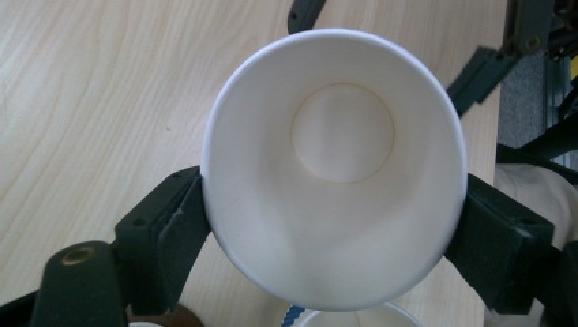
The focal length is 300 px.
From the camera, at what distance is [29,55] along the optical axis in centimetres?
24.0

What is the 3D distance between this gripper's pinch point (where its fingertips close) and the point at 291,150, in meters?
0.017

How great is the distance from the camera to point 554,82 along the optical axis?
1.169 m

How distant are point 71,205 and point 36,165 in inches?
1.64

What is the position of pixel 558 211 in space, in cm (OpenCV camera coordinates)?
(31.8, 5.7, 34.8)

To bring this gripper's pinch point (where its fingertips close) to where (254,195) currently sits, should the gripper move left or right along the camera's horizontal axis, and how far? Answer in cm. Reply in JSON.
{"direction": "left", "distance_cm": 2.1}

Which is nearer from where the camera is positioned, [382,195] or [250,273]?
[250,273]

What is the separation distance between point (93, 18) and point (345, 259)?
29.5 cm

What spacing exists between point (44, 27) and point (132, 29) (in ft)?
0.231

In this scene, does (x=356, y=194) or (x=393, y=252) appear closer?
(x=393, y=252)

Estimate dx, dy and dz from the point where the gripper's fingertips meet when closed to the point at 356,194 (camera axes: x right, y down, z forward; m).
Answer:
(0.017, 0.005, 0.003)

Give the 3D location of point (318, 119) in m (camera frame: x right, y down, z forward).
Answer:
(0.011, -0.018, 0.117)

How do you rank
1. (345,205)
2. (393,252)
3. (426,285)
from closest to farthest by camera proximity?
(393,252) → (345,205) → (426,285)

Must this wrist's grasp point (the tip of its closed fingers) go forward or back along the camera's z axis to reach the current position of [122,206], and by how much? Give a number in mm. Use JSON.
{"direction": "forward", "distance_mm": 106}

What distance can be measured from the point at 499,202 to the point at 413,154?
0.105 feet

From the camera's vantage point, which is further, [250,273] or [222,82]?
[222,82]

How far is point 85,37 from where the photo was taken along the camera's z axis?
0.250 m

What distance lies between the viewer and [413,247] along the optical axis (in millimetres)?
84

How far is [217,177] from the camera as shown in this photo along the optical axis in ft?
0.273

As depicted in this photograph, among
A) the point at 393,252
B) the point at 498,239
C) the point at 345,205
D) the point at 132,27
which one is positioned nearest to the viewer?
the point at 498,239

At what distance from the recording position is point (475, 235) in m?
0.072

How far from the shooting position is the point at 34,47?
0.243m

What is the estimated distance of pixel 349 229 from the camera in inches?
3.93

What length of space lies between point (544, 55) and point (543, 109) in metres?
0.253

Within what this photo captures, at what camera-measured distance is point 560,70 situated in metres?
1.187

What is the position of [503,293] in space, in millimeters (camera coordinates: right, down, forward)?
(47, 28, 64)

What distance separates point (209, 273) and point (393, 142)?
0.544 feet
